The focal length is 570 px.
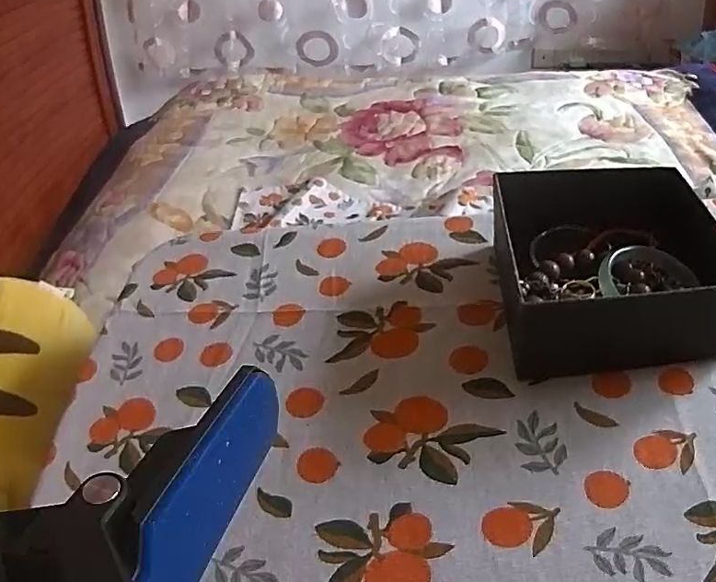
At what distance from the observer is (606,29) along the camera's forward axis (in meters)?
1.871

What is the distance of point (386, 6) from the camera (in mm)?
1914

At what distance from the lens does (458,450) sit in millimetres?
265

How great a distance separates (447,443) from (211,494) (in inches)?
7.60

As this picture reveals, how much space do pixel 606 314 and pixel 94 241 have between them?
31.33 inches

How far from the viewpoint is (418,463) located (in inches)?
10.38

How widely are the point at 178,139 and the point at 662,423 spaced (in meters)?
1.120

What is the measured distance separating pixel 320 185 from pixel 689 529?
84.6 centimetres

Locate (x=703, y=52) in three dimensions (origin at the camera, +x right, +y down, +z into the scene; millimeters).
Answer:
(1118, -782, 1491)

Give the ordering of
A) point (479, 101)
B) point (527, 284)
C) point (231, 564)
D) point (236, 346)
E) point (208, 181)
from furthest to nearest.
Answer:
point (479, 101), point (208, 181), point (236, 346), point (527, 284), point (231, 564)

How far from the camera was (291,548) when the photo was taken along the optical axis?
0.781 feet

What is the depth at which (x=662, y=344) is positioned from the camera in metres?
0.266

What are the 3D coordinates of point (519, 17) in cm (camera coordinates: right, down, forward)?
(58.1, -103.4, 190.5)

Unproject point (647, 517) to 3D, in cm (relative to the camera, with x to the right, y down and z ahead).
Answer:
(12.1, 10.7, 21.6)

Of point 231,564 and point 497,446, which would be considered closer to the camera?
point 231,564

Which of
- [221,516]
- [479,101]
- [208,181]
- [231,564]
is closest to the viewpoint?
[221,516]

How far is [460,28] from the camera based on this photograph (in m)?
1.950

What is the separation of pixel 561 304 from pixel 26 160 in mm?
1005

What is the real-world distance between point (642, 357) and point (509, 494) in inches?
4.16

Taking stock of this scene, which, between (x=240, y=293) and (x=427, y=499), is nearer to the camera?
(x=427, y=499)

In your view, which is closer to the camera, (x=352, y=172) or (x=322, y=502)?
(x=322, y=502)

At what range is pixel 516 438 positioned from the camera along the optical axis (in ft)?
0.868

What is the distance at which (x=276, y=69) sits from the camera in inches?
81.96
